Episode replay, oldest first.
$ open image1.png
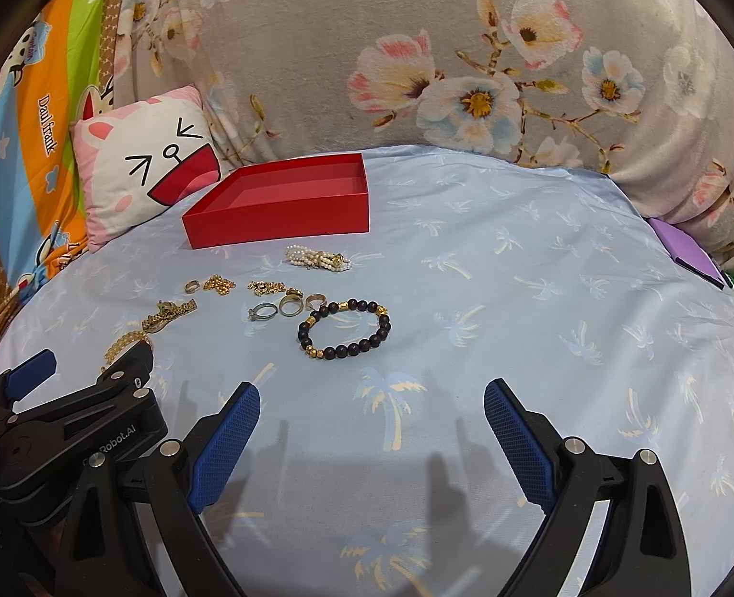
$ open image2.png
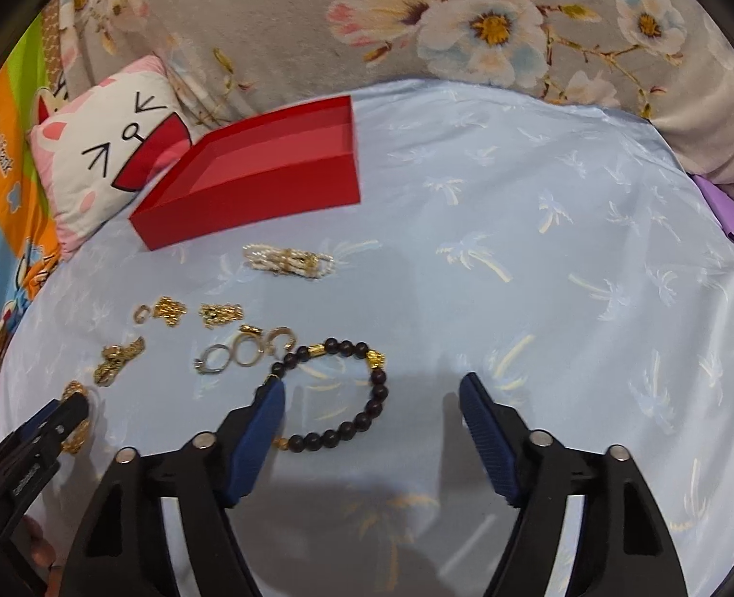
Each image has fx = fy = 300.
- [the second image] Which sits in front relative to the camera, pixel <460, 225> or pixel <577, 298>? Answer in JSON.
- {"answer": "pixel <577, 298>"}
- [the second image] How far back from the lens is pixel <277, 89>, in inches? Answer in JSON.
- {"answer_in": 17.7}
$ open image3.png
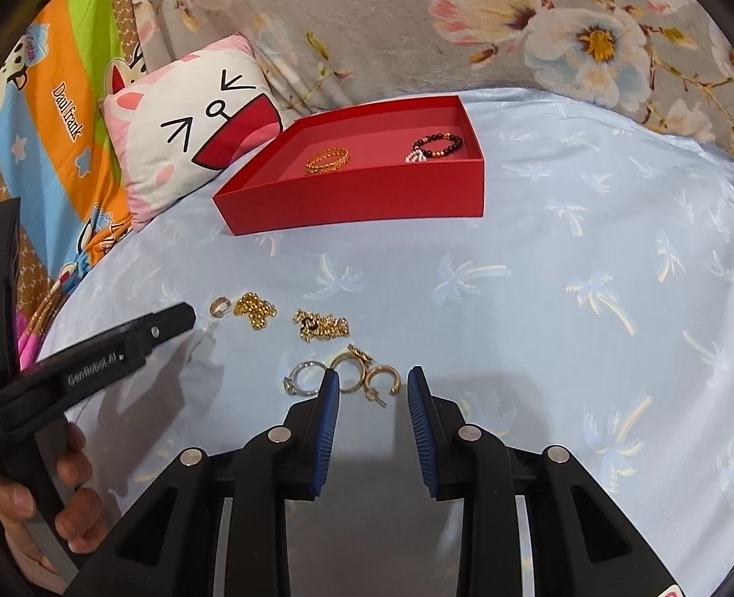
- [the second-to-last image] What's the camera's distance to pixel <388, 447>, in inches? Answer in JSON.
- {"answer_in": 4.6}
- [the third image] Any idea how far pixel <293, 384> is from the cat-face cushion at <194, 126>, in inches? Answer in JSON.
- {"answer_in": 19.6}
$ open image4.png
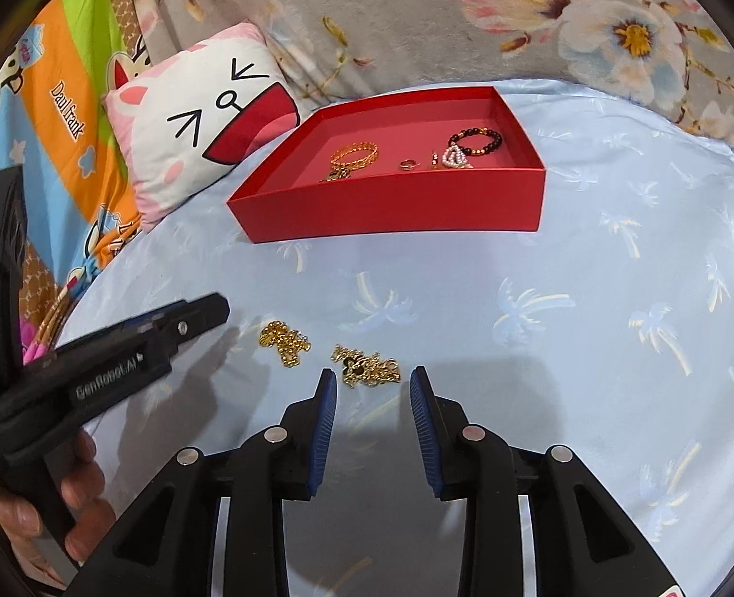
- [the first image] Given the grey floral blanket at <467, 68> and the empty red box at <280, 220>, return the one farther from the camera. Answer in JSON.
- {"answer": "grey floral blanket"}
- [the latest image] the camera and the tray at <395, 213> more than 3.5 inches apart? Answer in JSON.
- {"answer": true}
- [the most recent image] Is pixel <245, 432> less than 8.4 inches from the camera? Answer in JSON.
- {"answer": true}
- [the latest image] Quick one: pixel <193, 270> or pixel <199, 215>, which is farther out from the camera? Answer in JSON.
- {"answer": "pixel <199, 215>"}
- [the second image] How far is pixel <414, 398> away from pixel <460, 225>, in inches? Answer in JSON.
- {"answer_in": 5.4}
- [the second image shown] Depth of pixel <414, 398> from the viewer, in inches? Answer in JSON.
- {"answer_in": 5.2}
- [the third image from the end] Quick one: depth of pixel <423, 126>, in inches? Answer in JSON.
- {"answer_in": 13.5}
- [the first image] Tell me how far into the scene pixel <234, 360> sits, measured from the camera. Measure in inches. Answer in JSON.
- {"answer_in": 7.7}
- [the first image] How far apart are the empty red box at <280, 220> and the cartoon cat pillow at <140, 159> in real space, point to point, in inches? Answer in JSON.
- {"answer_in": 16.5}
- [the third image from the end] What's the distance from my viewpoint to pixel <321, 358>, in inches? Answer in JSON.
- {"answer_in": 6.1}
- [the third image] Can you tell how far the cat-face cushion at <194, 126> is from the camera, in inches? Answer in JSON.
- {"answer_in": 15.4}
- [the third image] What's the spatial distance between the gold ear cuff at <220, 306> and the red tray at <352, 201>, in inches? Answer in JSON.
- {"answer_in": 5.2}
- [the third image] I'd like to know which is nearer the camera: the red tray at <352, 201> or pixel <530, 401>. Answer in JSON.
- {"answer": "pixel <530, 401>"}
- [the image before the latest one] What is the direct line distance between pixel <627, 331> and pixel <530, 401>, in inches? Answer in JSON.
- {"answer_in": 3.1}
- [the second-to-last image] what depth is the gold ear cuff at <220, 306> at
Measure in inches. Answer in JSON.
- {"answer_in": 8.2}
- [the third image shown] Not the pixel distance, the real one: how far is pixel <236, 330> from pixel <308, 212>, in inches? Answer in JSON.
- {"answer_in": 4.6}
